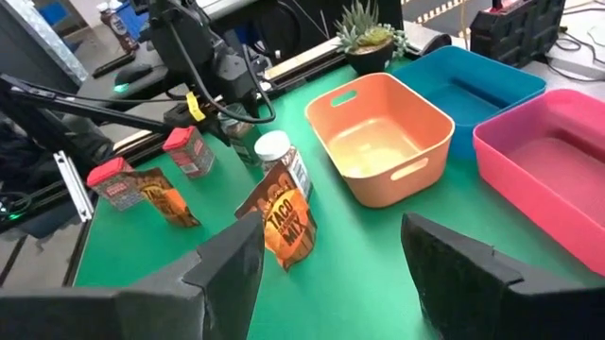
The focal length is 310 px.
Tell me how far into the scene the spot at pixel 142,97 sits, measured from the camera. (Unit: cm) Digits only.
95.1

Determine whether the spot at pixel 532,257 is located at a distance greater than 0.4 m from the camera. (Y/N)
N

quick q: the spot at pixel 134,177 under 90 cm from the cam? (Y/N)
Y

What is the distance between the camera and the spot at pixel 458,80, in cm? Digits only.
52.7

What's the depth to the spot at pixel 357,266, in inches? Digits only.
14.1

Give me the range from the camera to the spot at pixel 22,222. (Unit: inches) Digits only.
28.1

